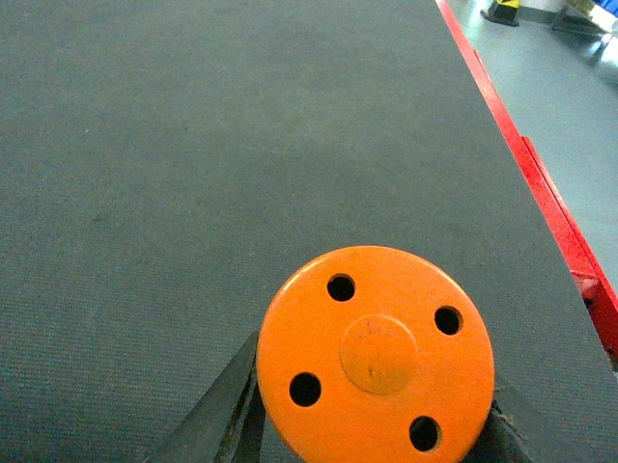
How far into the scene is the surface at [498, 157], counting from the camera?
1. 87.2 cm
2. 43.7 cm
2
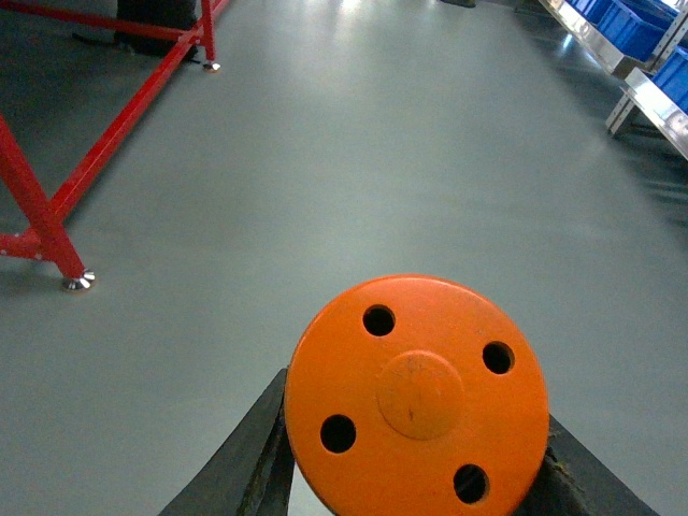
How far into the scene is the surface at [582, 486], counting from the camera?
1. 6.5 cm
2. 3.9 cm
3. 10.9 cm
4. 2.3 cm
1
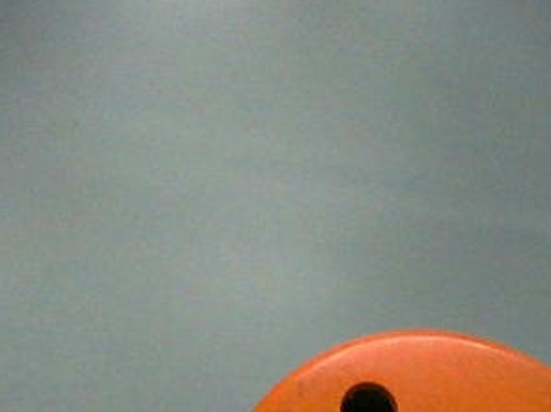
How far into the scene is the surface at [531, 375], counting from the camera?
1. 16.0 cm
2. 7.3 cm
2
